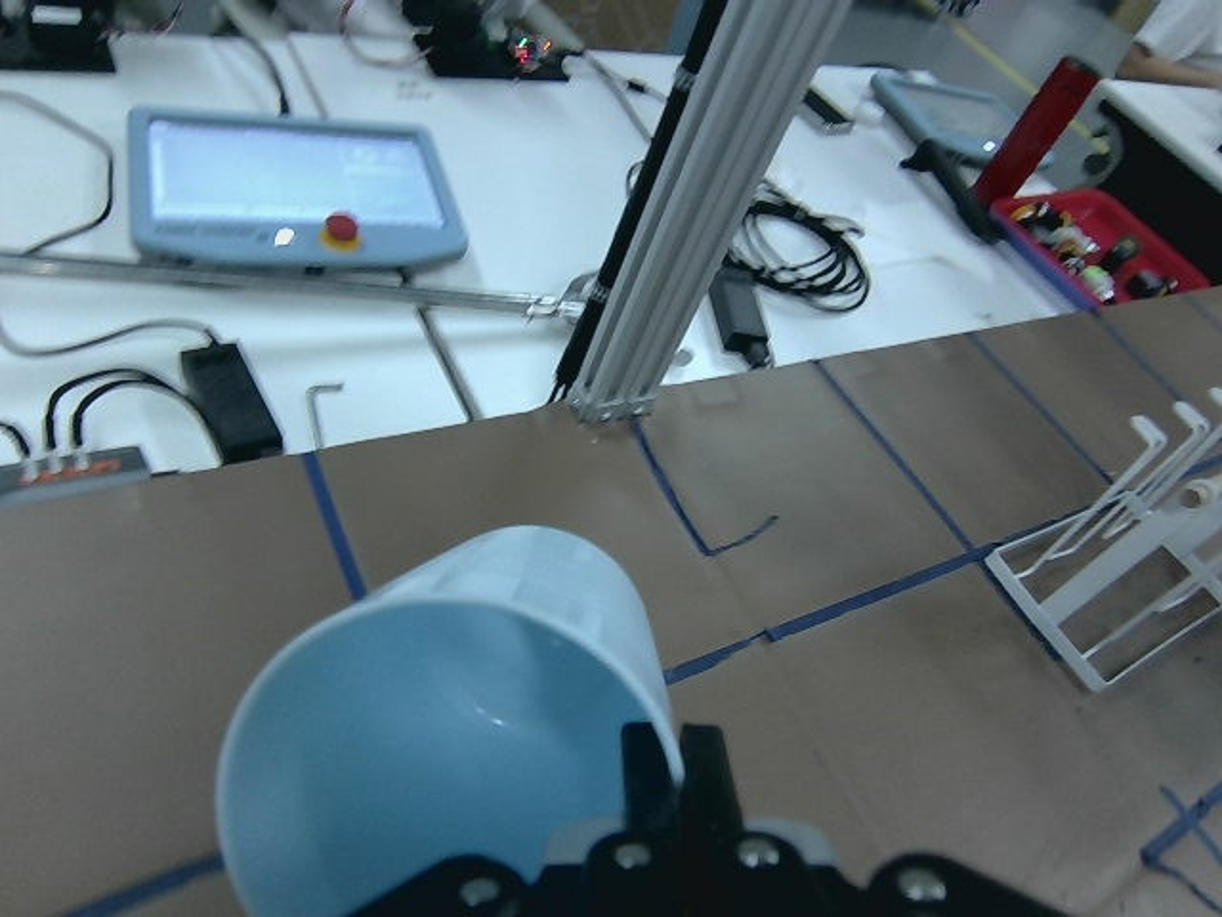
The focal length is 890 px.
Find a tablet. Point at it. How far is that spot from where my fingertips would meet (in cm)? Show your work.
Where the fingertips would meet: at (684, 779), depth ≈ 16.0 cm
Tablet: at (231, 190), depth ≈ 82.5 cm
Forward = object depth − fingertip depth = 82.5 − 16.0 = 66.5 cm
Right of the fingertips ≈ -37.0 cm
Down from the fingertips ≈ -31.1 cm
Total distance = √(forward² + right² + down²) = √(66.5² + (-37.0)² + (-31.1)²) = 82.2 cm
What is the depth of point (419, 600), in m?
0.15
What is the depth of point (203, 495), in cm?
55.9
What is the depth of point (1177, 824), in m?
0.63
